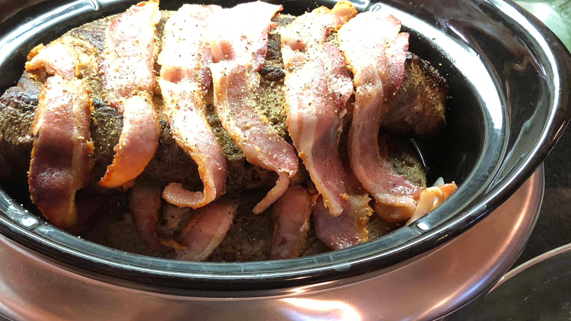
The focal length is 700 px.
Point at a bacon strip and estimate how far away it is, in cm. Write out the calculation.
Location: (317, 97)
Edge pixels: (312, 11), (330, 214)
Size in the image = sqrt((330 - 312)^2 + (214 - 11)^2) = 204 px
Physical size: about 12.4 cm
Depth = focal length * physical size / size in the image = 700 * 12.4 / 204 = 42.5 cm
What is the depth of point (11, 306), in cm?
35.8
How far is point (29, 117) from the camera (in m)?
0.41
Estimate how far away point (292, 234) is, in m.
0.44
